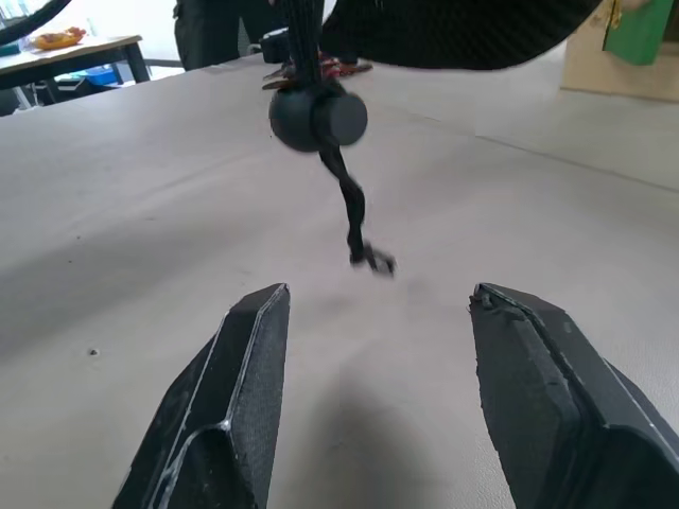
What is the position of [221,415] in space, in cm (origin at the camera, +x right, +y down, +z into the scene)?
(-1.6, 2.3, 6.0)

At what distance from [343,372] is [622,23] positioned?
300 millimetres

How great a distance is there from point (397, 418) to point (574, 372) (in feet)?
0.20

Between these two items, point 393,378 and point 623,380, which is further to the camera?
point 393,378

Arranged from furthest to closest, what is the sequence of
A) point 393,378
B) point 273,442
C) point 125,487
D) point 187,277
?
point 187,277 > point 393,378 > point 273,442 > point 125,487

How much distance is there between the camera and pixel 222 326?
78mm

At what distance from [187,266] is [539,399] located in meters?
0.16

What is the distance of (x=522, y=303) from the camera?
0.08m

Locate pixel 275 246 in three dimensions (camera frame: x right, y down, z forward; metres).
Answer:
(-0.027, -0.004, 0.191)

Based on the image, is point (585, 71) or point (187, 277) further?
point (585, 71)

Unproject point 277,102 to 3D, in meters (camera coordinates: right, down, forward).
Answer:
(-0.016, -0.042, 0.115)

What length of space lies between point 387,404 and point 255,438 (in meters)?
0.06

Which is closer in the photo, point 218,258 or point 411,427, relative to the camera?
point 411,427

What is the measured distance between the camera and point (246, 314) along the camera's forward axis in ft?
0.26

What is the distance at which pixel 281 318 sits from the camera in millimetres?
101

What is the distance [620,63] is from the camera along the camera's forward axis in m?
0.29

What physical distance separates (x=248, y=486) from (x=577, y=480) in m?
0.05

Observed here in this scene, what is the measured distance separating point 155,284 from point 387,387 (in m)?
0.11

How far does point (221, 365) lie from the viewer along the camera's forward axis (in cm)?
6.8

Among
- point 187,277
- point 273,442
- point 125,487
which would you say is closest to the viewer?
point 125,487

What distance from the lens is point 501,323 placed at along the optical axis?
3.32 inches

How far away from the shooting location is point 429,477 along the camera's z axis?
0.10m

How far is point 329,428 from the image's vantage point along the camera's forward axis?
0.11 metres
